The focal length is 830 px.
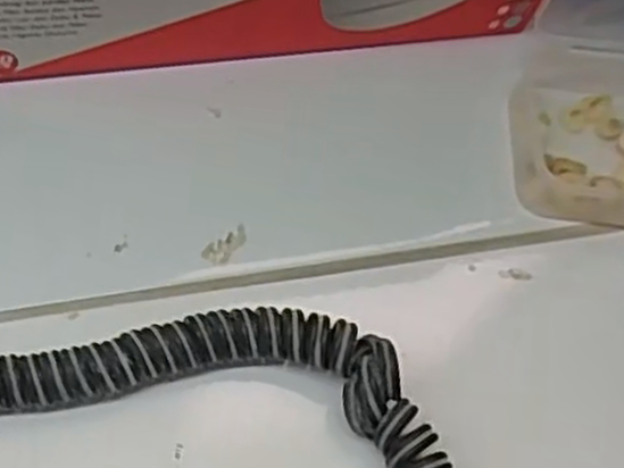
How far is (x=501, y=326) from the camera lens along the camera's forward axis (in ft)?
0.877

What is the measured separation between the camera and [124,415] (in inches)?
8.90

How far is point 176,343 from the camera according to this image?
0.746 ft

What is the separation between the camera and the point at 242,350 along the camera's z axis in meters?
0.232

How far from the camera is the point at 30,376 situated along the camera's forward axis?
21.1 centimetres

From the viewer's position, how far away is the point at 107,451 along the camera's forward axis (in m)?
0.219

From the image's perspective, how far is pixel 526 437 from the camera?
253mm

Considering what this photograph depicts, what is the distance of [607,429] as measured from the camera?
259 millimetres
